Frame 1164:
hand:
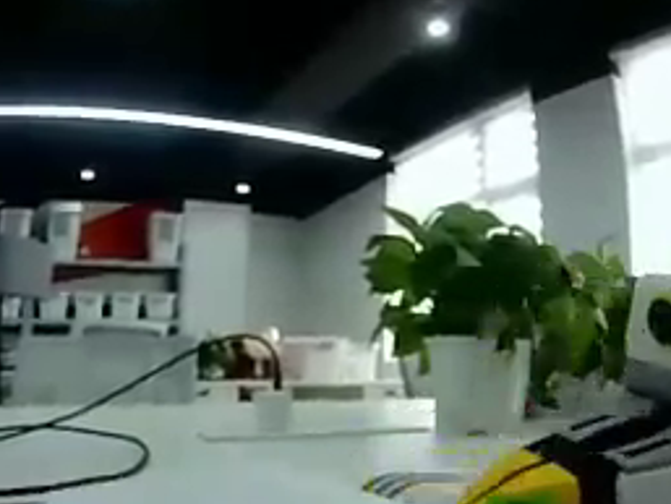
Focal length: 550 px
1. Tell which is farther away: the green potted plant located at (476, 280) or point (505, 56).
point (505, 56)
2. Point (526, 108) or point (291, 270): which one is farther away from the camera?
point (291, 270)
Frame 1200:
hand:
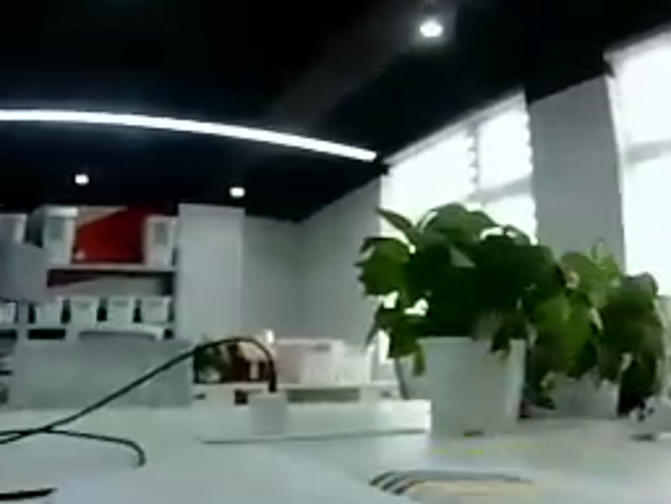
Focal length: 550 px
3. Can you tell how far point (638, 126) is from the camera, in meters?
2.67
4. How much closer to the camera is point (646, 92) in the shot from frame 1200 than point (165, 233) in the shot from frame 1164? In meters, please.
2.48
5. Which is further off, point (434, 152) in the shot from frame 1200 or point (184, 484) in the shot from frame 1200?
point (434, 152) in the shot from frame 1200
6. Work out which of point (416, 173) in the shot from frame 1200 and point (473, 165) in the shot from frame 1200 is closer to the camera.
point (473, 165) in the shot from frame 1200
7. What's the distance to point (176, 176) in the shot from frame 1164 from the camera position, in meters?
5.31
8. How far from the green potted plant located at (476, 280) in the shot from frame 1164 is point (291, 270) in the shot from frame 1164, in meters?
4.95
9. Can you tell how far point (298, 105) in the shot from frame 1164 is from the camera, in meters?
4.12
